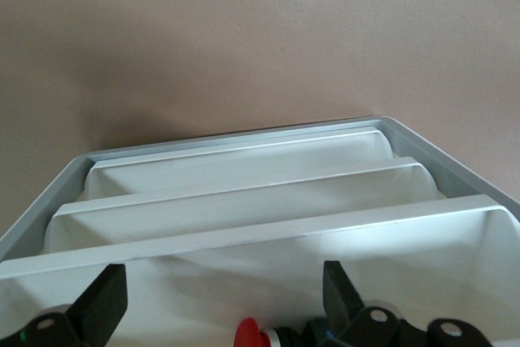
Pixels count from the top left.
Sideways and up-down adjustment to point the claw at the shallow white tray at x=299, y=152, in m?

right by 0.055; up by 0.044

